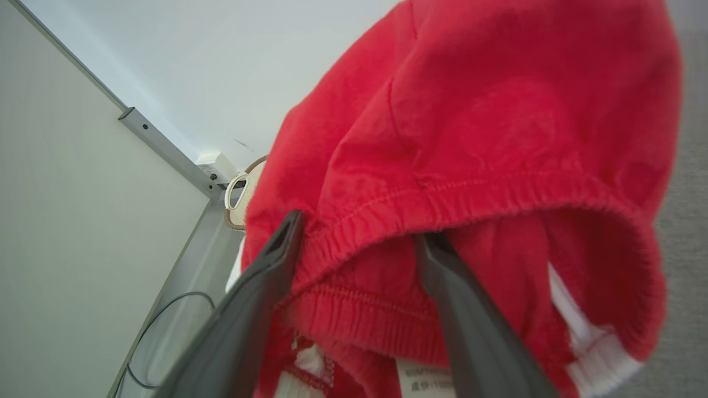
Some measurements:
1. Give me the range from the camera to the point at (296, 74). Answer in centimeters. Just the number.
47.0
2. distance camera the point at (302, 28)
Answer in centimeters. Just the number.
41.4
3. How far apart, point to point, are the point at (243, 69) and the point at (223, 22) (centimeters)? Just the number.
7.6
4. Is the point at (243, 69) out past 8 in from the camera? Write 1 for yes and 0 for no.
1
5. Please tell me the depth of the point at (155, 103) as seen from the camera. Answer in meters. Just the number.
0.573
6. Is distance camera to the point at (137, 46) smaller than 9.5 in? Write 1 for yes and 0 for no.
0
